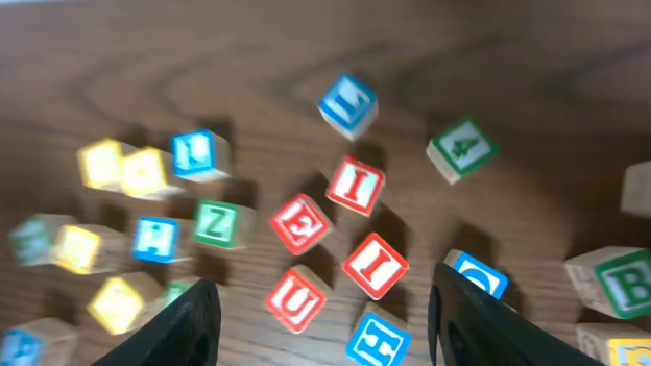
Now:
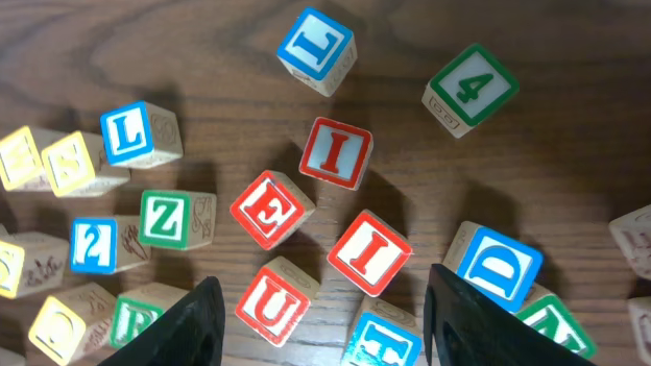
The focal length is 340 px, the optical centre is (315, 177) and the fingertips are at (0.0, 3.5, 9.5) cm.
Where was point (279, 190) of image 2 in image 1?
[309, 209]
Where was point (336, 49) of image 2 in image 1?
[364, 109]
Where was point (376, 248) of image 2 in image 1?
[381, 262]
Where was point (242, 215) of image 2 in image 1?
[279, 226]
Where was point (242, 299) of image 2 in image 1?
[271, 293]
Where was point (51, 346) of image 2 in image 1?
[106, 318]
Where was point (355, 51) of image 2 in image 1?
[377, 110]
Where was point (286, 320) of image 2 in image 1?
[305, 313]
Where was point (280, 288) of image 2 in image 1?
[303, 286]
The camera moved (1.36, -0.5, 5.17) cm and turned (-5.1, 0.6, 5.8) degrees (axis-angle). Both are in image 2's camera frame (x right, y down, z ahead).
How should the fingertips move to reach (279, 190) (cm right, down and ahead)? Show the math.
Match in image 1: (309, 209)
Lens distortion: small
With the camera's turn undone = (309, 209) rotated by (5.1, -0.6, -5.8) degrees = (307, 179)
Disparity in x = 307 − 279 = 28 px
Pixels from centre = 307 − 315 = -8 px
Depth = (focal length × move right − pixels from centre × move ahead) ÷ disparity = (340 × 1.36 − (-8) × 5.17) ÷ 28 = (462.4 − (-41.36)) ÷ 28 = 503.76 ÷ 28 = 18.0 cm
Right of the camera = (x − centre x) × depth ÷ focal length = (279 − 315) × 18.0 ÷ 340 = -1.9 cm
Down from the camera = (y − centre y) × depth ÷ focal length = (190 − 177) × 18.0 ÷ 340 = 0.7 cm
Offset = (right, down, depth) − fingertips = (-1.9, 0.7, 18.0) − (0.0, 3.5, 9.5) = (-1.9, -2.8, 8.5) cm
Would closing now pinch that exact spot? no
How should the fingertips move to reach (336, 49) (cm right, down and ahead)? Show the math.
Match in image 1: (364, 109)
Lens distortion: small
With the camera's turn undone = (364, 109) rotated by (5.1, -0.6, -5.8) degrees = (353, 72)
Disparity in y = 72 − 49 = 23 px
Pixels from centre = 72 − 177 = -105 px
Depth = (focal length × move down − pixels from centre × move ahead) ÷ disparity = (340 × (-0.5) − (-105) × 5.17) ÷ 23 = (-170 − (-542.85)) ÷ 23 = 372.85 ÷ 23 = 16.2 cm
Right of the camera = (x − centre x) × depth ÷ focal length = (336 − 315) × 16.2 ÷ 340 = 1.0 cm
Down from the camera = (y − centre y) × depth ÷ focal length = (49 − 177) × 16.2 ÷ 340 = -6.1 cm
Offset = (right, down, depth) − fingertips = (1.0, -6.1, 16.2) − (0.0, 3.5, 9.5) = (1.0, -9.6, 6.7) cm
Would closing now pinch that exact spot? no
